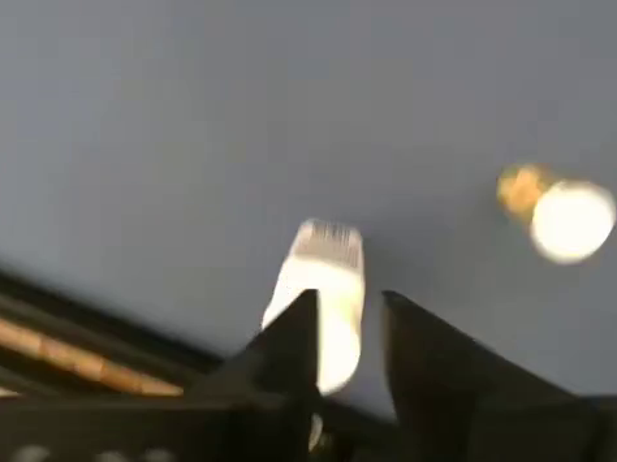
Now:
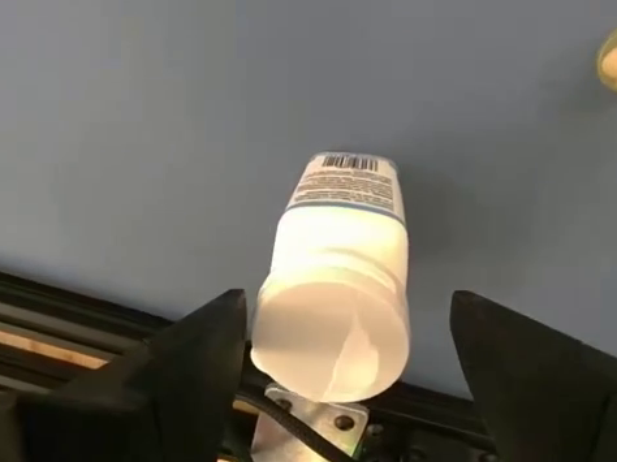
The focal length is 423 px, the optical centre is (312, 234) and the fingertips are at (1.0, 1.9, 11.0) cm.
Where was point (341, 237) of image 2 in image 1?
[327, 283]
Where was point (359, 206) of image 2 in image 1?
[338, 264]
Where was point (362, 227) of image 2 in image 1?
[339, 278]
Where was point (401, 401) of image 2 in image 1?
[343, 415]
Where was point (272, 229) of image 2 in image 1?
[273, 271]
